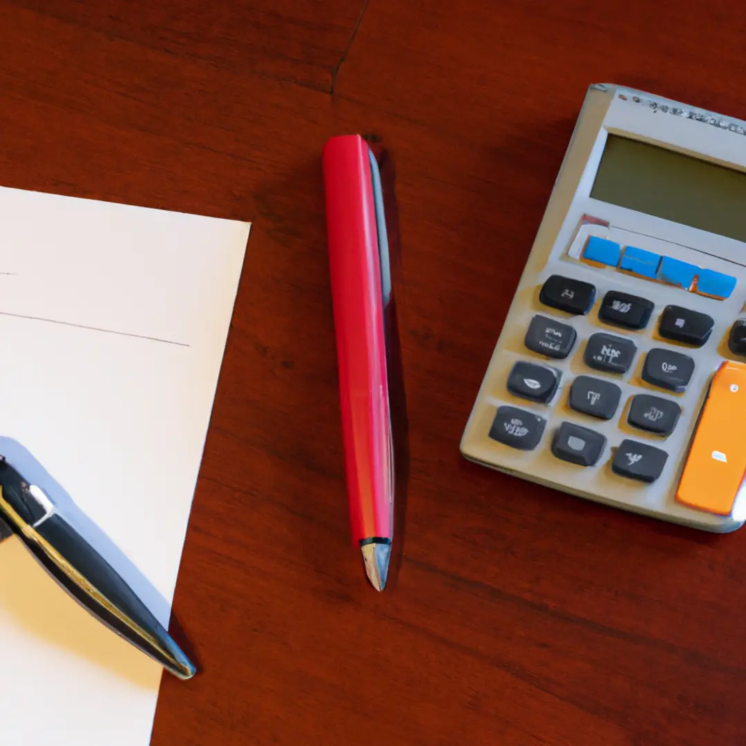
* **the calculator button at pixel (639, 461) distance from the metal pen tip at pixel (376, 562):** 7.9 cm
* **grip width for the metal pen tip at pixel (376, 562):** 0.7 cm
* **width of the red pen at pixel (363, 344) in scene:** 1.3 cm
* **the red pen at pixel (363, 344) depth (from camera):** 31.0 cm
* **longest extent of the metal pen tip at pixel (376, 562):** 1.4 cm
